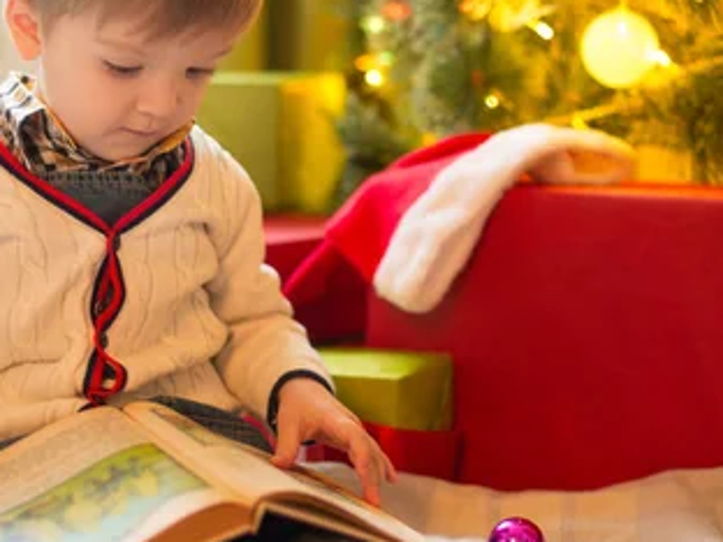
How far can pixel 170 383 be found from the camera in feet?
3.81

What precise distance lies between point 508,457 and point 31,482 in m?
0.59

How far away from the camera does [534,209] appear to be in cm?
138

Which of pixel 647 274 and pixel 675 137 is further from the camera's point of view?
pixel 675 137

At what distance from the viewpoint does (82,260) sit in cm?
109

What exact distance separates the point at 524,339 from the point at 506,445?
0.36ft

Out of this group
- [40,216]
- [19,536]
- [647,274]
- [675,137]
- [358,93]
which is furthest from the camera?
[358,93]

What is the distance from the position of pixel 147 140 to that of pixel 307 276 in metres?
0.49

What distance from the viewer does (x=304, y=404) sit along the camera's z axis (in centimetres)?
112

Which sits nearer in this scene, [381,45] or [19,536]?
[19,536]

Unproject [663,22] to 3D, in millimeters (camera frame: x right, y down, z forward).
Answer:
(348, -286, 1638)

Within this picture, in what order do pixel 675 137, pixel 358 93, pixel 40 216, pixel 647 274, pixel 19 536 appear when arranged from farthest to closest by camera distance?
pixel 358 93 > pixel 675 137 > pixel 647 274 > pixel 40 216 > pixel 19 536

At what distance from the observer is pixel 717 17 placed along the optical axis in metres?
1.49

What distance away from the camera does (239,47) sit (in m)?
2.00

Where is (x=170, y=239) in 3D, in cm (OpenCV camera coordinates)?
(-15, -3, 115)

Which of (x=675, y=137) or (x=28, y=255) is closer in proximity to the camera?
(x=28, y=255)

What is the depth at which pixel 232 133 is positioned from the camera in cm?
183

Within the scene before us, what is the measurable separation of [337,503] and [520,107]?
2.89 feet

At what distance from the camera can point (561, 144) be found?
1.42 meters

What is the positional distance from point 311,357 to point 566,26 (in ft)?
2.31

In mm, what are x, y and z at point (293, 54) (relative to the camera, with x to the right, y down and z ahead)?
(-99, -313, 2059)

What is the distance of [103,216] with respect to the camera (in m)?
1.12

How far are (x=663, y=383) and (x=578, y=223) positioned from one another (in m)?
0.17
